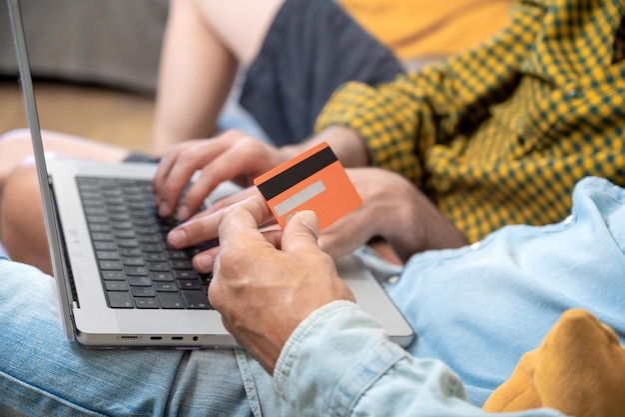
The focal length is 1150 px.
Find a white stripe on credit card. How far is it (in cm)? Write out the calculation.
Location: (300, 198)
Edges: (276, 212), (322, 184)
Apparent size = sqrt((322 - 276)^2 + (212 - 184)^2) = 54 px
True size ≈ 4.4 cm
Distance from the camera = focal length * true size / apparent size = 1150 * 4.4 / 54 = 93.7 cm
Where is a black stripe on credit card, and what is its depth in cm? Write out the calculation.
Location: (297, 173)
Edges: (262, 193), (333, 152)
Apparent size = sqrt((333 - 262)^2 + (193 - 152)^2) = 82 px
True size ≈ 6.6 cm
Distance from the camera = focal length * true size / apparent size = 1150 * 6.6 / 82 = 92.6 cm
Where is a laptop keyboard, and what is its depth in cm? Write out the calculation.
Location: (139, 248)
Edges: (88, 177), (182, 308)
Apparent size = sqrt((182 - 88)^2 + (308 - 177)^2) = 161 px
True size ≈ 14.7 cm
Distance from the camera = focal length * true size / apparent size = 1150 * 14.7 / 161 = 105.0 cm
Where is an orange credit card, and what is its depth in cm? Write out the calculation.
Location: (310, 187)
Edges: (254, 183), (355, 189)
Apparent size = sqrt((355 - 254)^2 + (189 - 183)^2) = 101 px
True size ≈ 8.3 cm
Distance from the camera = focal length * true size / apparent size = 1150 * 8.3 / 101 = 94.5 cm
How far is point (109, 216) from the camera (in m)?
1.101
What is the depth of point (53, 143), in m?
1.344
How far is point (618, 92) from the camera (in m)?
1.127
